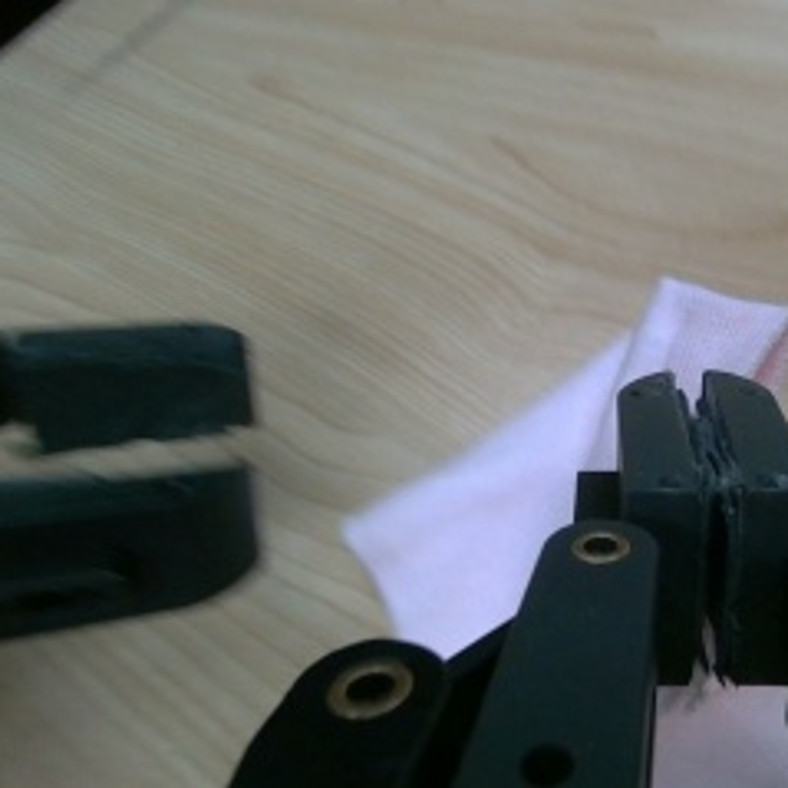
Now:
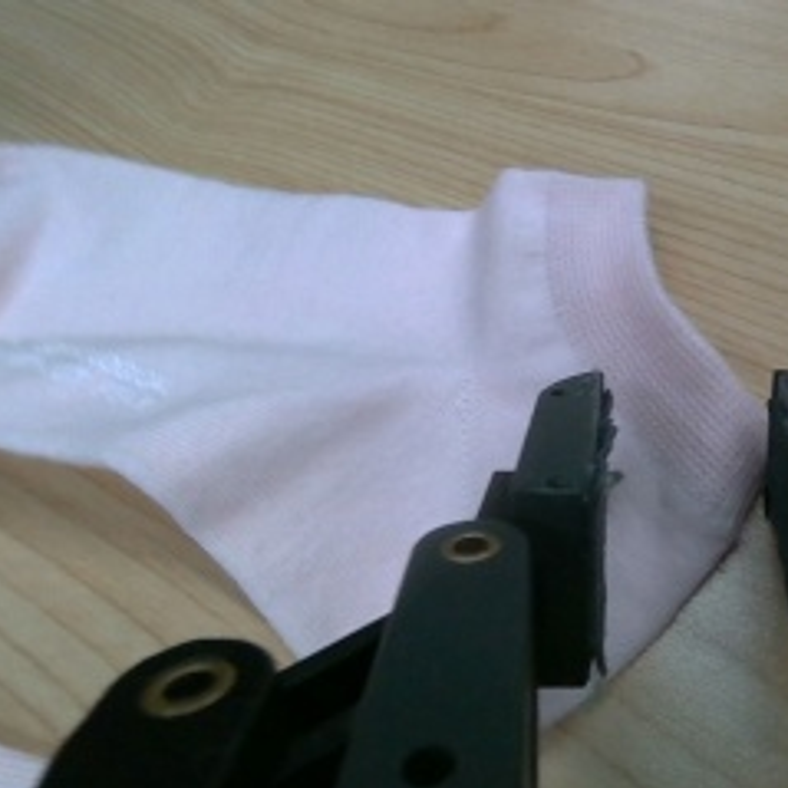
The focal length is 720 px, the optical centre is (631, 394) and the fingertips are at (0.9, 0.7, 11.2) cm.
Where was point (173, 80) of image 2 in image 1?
[481, 306]
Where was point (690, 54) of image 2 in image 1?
out of view
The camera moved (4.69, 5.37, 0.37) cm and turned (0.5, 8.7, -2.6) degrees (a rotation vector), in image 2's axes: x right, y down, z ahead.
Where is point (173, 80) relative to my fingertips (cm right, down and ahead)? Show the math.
Match in image 1: (481, 306)
Lens distortion: small
Without the rotation = (481, 306) rotated by (-0.5, -8.7, 2.6) degrees = (367, 299)
Shift in y = 299 - 80 = 219 px
Pixels from centre = 299 - 394 = -95 px
Depth = (focal length * move down - pixels from centre * move ahead) / shift = (720 * 5.37 - (-95) * 0.37) / 219 = (3866.4 - (-35.15)) / 219 = 3901.55 / 219 = 17.8 cm
Right of the camera = (x - centre x) * depth / focal length = (173 - 631) * 17.8 / 720 = -11.3 cm
Down from the camera = (y - centre y) * depth / focal length = (80 - 394) * 17.8 / 720 = -7.8 cm
From the fingertips = (right, down, depth) - fingertips = (-11.3, -7.8, 17.8) - (0.9, 0.7, 11.2) = (-12.2, -8.5, 6.6) cm
If I closed now, would that point be between the fingertips? no
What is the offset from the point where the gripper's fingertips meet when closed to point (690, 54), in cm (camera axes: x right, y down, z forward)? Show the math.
Match in image 1: out of view, so can't triangulate
Depth by eye ≈ 16.7 cm
Right of the camera = (x - centre x) * depth / focal length = (690 - 631) * 16.7 / 720 = 1.4 cm
Down from the camera = (y - centre y) * depth / focal length = (54 - 394) * 16.7 / 720 = -7.9 cm
From the fingertips = (right, down, depth) - fingertips = (1.4, -7.9, 16.7) - (0.9, 0.7, 11.2) = (0.5, -8.6, 5.5) cm
If I closed now, would that point be between the fingertips? no
